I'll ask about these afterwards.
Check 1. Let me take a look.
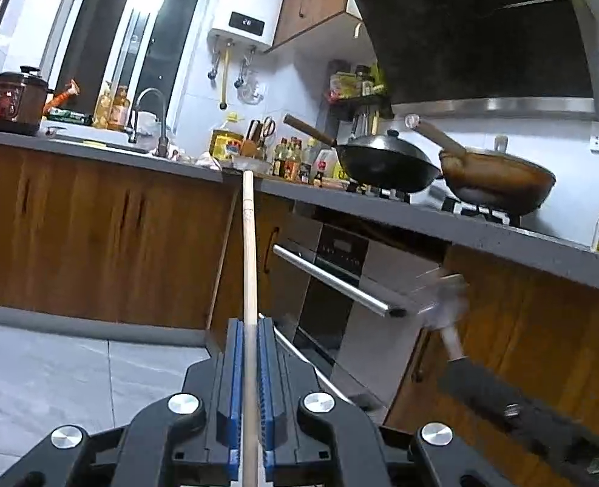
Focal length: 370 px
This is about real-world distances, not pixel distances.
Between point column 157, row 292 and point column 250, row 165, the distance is 750 mm.
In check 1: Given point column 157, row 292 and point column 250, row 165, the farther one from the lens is point column 250, row 165.
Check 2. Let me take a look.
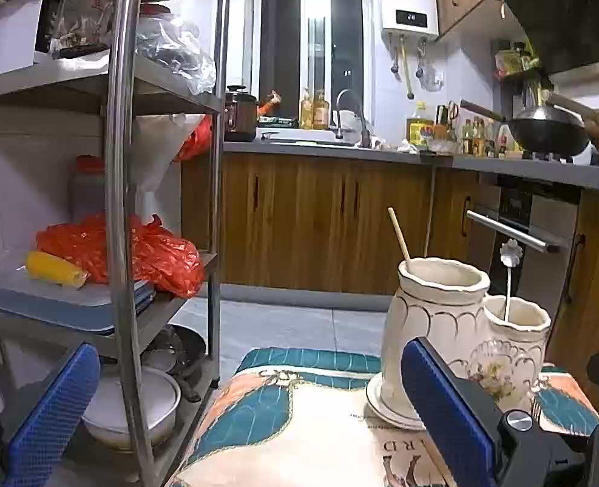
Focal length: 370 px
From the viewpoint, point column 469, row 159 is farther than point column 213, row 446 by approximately 930 mm.
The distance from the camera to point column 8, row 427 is 57 mm.
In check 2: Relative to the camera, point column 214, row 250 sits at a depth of 1043 mm.
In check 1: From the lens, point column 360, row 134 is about 1696 mm away.
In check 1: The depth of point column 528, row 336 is 444 mm.
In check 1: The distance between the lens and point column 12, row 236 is 1113 mm.
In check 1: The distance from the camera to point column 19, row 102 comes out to 1105 mm.
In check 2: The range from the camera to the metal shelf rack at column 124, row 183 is 468 mm.
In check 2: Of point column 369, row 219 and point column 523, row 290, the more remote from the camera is point column 369, row 219.
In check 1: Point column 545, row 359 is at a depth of 412 mm.
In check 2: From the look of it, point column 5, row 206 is 598 mm from the camera.
